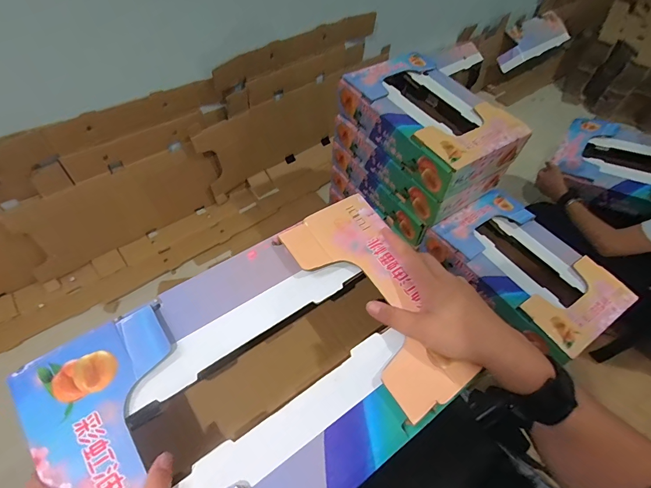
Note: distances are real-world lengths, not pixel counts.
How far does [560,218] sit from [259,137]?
98.3 cm

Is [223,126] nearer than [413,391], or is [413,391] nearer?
[413,391]

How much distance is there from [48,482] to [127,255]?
38.28 inches

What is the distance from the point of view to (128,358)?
1.096 feet

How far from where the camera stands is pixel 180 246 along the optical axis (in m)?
1.155

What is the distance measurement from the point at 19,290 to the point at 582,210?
159.8cm

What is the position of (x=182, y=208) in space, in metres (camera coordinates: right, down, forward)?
(-0.492, -0.123, 1.225)

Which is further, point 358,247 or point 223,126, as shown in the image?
point 223,126

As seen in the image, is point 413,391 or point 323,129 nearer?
point 413,391

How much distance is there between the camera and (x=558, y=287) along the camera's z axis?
0.808 meters

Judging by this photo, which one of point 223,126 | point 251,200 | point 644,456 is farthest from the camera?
point 251,200

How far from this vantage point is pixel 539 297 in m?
0.768

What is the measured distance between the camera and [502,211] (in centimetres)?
93.2

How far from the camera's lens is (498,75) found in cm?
190.1

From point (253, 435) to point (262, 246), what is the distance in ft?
0.648

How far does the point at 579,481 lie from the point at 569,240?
780 mm

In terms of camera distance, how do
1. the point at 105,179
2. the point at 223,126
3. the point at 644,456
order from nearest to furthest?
the point at 644,456 < the point at 105,179 < the point at 223,126

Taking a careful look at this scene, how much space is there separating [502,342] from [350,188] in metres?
0.848

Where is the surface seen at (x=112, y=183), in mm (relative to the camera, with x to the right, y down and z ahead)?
(-626, -177, 1046)

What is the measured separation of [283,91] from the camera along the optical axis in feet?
4.021

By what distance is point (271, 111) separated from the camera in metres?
1.237

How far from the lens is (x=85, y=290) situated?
3.594ft

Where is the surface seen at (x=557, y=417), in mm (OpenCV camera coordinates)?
(216, 162, 331)
